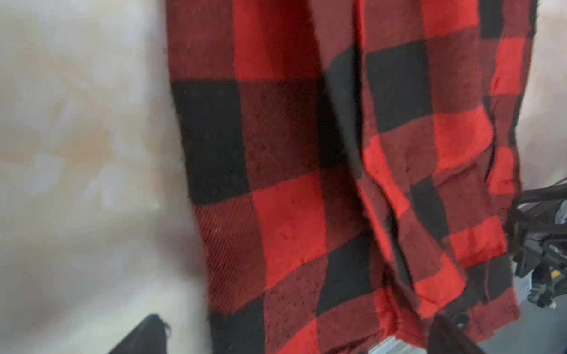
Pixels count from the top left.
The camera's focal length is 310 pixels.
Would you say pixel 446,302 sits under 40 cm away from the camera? Yes.
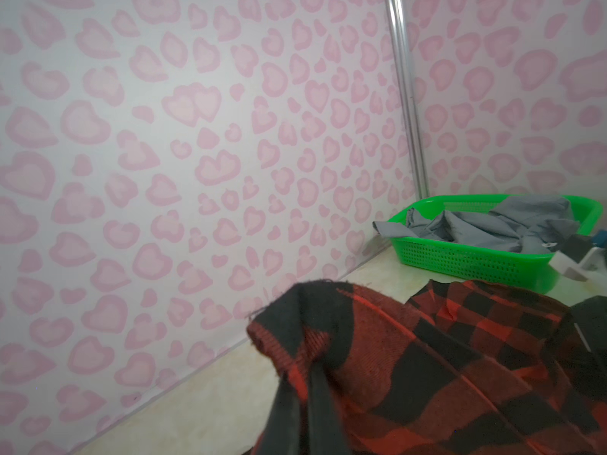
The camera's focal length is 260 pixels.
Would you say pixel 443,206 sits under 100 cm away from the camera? Yes.
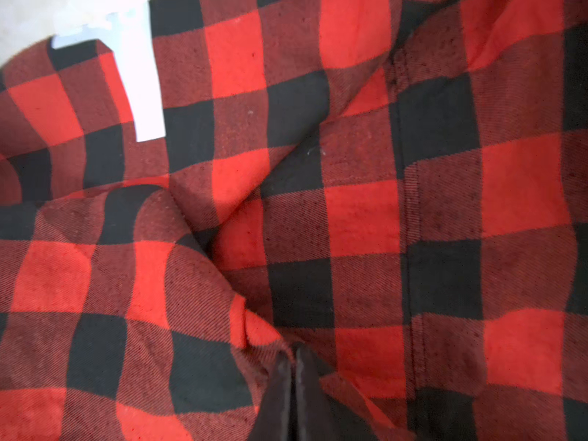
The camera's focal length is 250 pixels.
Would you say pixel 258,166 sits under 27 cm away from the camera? Yes.
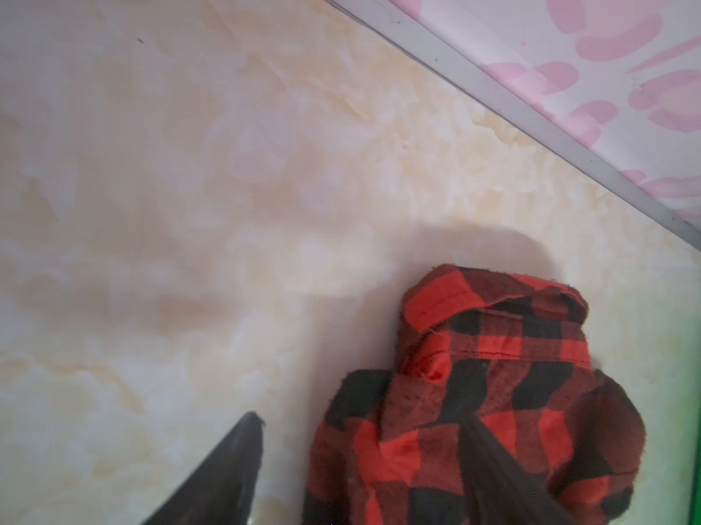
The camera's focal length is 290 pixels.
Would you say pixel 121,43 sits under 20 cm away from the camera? Yes.
